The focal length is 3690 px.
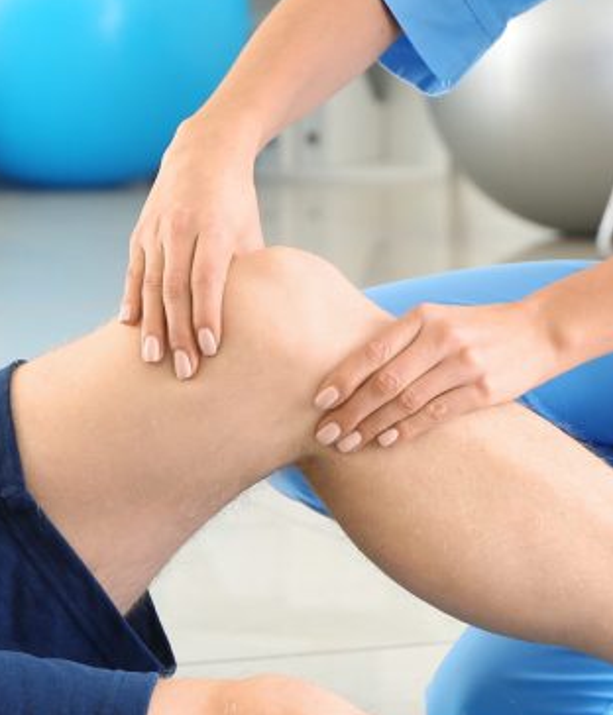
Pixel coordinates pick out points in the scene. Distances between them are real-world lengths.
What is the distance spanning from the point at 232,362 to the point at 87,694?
0.27m

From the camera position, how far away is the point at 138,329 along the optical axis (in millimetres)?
2056

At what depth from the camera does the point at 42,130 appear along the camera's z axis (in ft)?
25.1

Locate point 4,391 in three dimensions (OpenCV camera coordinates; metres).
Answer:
(-0.17, 0.02, 2.06)

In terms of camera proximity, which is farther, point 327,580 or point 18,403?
point 327,580

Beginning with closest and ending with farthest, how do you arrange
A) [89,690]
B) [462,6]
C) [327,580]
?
1. [89,690]
2. [462,6]
3. [327,580]

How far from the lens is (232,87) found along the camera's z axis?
8.14 ft

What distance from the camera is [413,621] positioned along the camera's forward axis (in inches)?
123

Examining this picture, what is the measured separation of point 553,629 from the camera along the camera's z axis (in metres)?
2.03

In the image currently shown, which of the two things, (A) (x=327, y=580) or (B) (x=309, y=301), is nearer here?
(B) (x=309, y=301)

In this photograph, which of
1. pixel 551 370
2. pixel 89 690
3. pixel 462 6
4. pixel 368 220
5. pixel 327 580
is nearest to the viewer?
pixel 89 690

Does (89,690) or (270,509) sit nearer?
(89,690)

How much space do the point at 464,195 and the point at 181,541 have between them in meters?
5.79

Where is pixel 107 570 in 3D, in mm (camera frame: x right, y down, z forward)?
(-112, 120, 2069)

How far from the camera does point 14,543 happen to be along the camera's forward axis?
2.02m

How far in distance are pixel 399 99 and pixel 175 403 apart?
21.6 ft

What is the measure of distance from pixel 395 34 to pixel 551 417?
0.31 meters

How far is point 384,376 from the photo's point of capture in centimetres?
196

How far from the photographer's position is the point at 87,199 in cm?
769

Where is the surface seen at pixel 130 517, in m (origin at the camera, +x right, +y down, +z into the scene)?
(-0.10, 0.09, 2.05)

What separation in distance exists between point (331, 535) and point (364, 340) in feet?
5.28

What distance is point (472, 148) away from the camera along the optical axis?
645 cm

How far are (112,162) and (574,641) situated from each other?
228 inches
